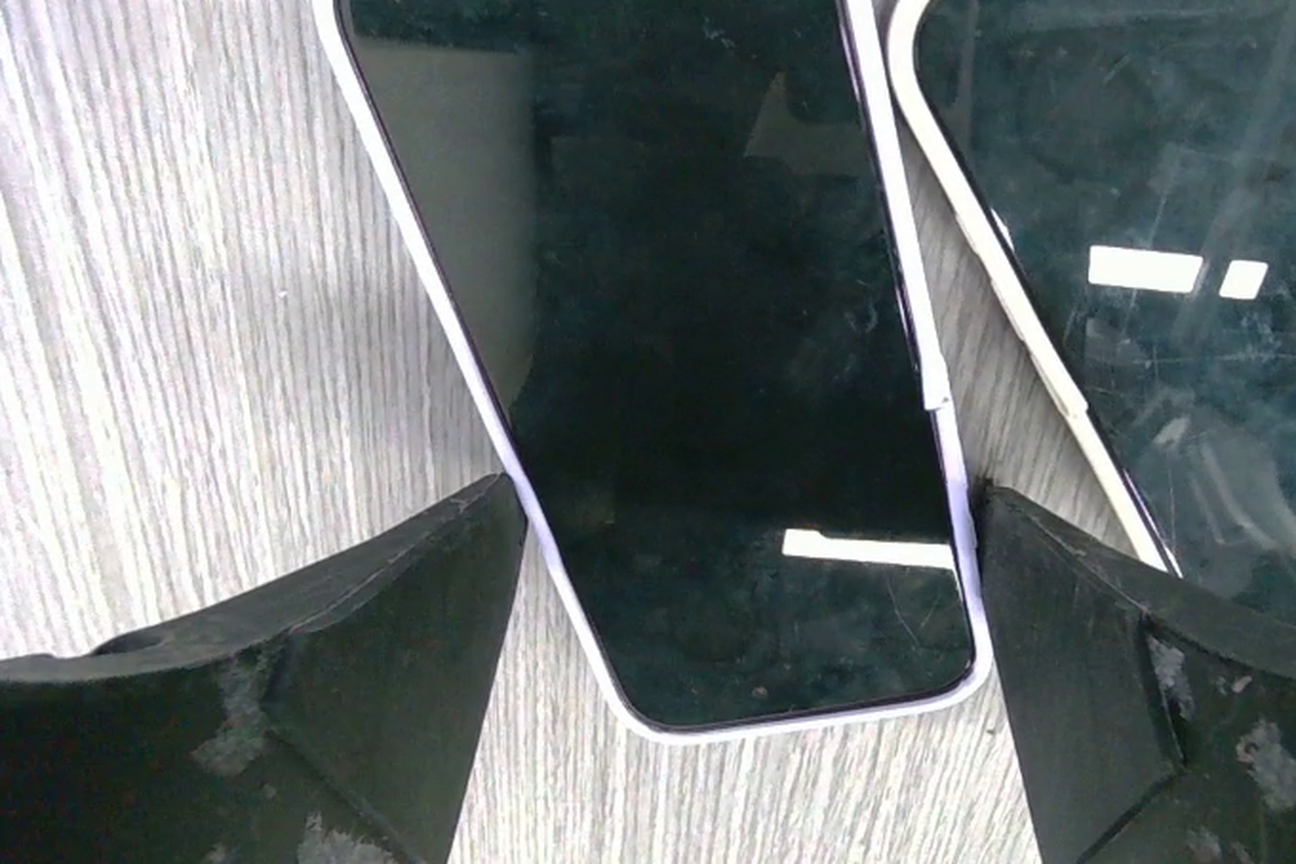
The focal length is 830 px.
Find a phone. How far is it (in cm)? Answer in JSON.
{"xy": [625, 117], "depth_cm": 12.0}
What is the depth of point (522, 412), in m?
0.139
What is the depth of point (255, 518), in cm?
16.8
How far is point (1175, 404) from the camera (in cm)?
13.1
